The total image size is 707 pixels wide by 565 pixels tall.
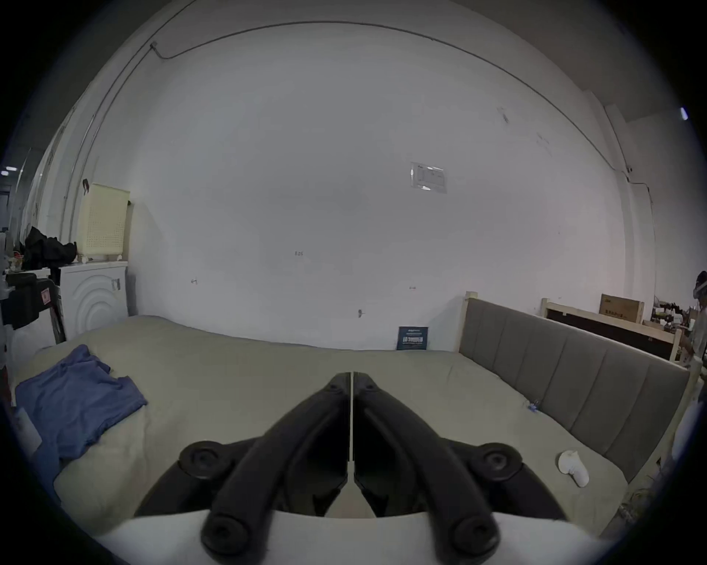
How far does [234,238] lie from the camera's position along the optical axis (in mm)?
1003

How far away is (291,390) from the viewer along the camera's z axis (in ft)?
2.010

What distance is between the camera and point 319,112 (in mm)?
963

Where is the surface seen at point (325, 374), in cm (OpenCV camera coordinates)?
(-10.9, 35.5, 76.0)

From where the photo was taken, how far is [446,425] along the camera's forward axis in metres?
0.464

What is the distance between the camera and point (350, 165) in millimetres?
1016

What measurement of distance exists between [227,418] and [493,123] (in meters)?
2.200

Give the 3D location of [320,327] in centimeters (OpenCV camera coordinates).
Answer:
(-17.6, 23.8, 108.2)

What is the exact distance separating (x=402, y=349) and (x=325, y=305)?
0.494 meters

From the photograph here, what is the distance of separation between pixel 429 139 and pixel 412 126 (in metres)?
0.129

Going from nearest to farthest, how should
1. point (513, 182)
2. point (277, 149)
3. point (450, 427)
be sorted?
1. point (450, 427)
2. point (277, 149)
3. point (513, 182)

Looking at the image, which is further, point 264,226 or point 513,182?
point 513,182

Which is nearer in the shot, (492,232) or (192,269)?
(192,269)

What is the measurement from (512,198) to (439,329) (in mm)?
1052

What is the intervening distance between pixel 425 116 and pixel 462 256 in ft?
3.059

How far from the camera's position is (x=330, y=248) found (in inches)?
41.37

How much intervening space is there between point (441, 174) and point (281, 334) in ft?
4.226

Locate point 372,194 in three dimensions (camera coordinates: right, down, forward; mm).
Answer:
(97, -468, 1040)

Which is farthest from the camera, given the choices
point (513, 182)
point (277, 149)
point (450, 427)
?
point (513, 182)

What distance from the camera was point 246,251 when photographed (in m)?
1.016

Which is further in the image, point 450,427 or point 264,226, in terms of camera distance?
point 264,226

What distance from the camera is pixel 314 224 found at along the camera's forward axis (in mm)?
1033

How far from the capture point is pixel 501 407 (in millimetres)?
487
